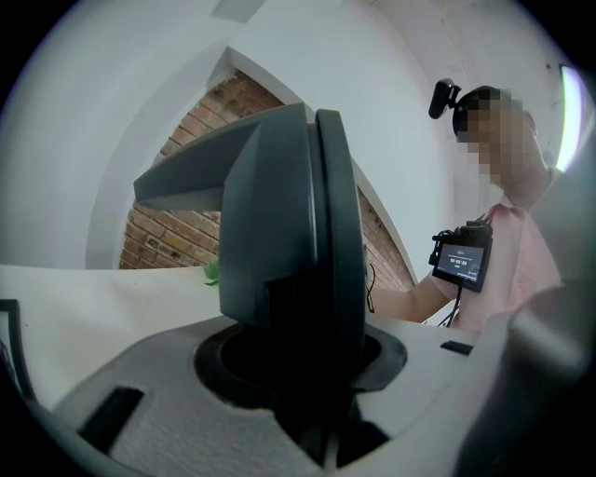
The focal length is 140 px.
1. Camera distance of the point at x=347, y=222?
Around 6.3 cm
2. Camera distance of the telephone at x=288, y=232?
Around 6.5 cm
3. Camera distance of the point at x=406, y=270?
Around 148.3 cm
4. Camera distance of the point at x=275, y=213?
Around 6.8 cm
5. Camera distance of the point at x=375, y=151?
Around 56.0 cm
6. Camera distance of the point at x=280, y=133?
Around 7.2 cm
